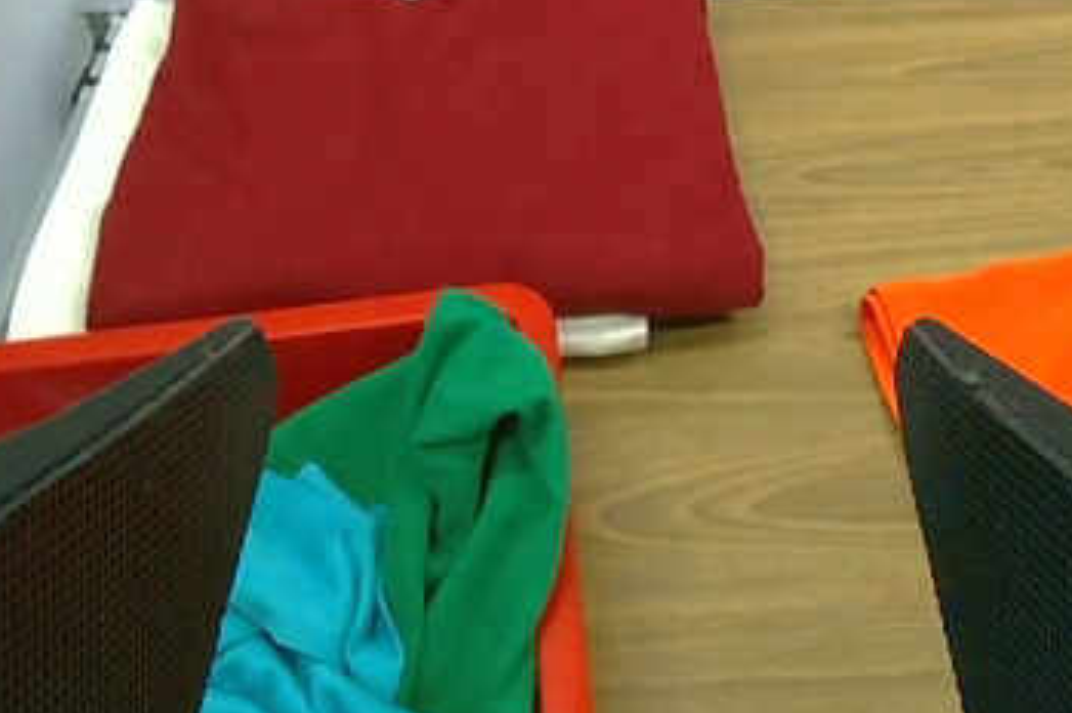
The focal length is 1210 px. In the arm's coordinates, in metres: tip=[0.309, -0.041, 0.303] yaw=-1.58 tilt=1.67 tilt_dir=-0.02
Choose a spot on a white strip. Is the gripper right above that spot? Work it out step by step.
White strip: at (84, 201)
Spot straight below the gripper: below the image
Error right in the image ~ -0.244 m
Error up in the image ~ 0.282 m
Image right, in the arm's axes = (cos(yaw), sin(yaw)) = (cos(-1.58), sin(-1.58)) = (-0.009, -1.000)
Image up, in the arm's axes = (-sin(yaw), cos(yaw)) = (1.000, -0.009)
Move = error right * image right + error up * image up = -0.244 * (-0.009, -1.000) + 0.282 * (1.000, -0.009) = (0.284, 0.241) m
Goal = tip + move = (0.309, -0.041) + (0.284, 0.241) = (0.593, 0.200) m
Length of the move = sqrt(0.284**2 + 0.241**2) = 0.372 m
Lined up (within 0.02 m)? 0.372 >= 0.02, so no
